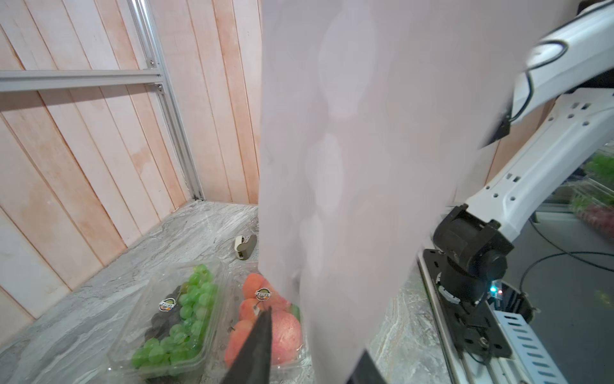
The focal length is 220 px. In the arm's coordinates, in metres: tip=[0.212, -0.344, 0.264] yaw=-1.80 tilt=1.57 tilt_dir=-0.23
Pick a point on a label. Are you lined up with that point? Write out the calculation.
Label: pixel (167, 304)
Where the gripper would land if it went straight down: below the picture
Error right in the picture ~ -0.218 m
Error up in the picture ~ 0.157 m
Picture right, in the arm's axes = (cos(yaw), sin(yaw)) = (cos(-1.80), sin(-1.80)) = (-0.227, -0.974)
Picture up, in the arm's axes = (-sin(yaw), cos(yaw)) = (0.974, -0.227)
Move = error right * picture right + error up * picture up = -0.218 * (-0.227, -0.974) + 0.157 * (0.974, -0.227) = (0.202, 0.177) m
New position = tip + move = (0.212, -0.344) + (0.202, 0.177) = (0.414, -0.167) m
Length of the move = sqrt(0.202**2 + 0.177**2) = 0.269 m
Lined up (within 0.02 m)? 0.269 >= 0.02, so no
